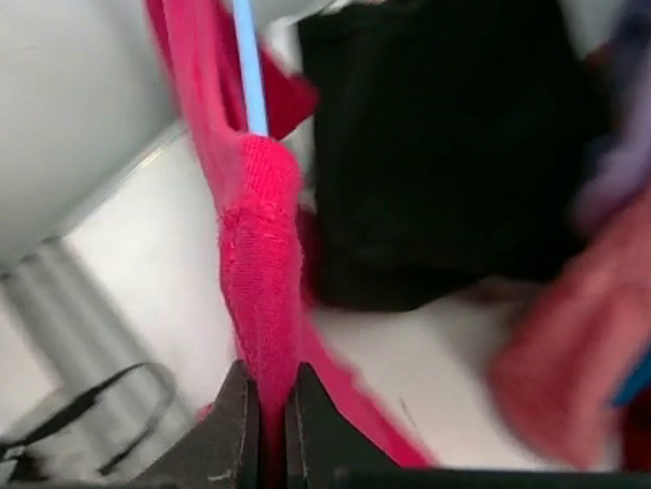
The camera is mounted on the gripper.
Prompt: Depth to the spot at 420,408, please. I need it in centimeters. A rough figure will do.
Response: Depth: 49 cm.

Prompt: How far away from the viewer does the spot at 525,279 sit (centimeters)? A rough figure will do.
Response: 46 cm.

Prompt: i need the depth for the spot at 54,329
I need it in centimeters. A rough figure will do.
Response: I'd estimate 60 cm.

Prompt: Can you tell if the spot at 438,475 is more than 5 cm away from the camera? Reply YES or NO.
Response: NO

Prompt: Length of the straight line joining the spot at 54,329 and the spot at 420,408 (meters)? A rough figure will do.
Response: Roughly 0.36 m.

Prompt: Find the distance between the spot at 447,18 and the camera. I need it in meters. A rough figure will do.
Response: Its depth is about 0.31 m.

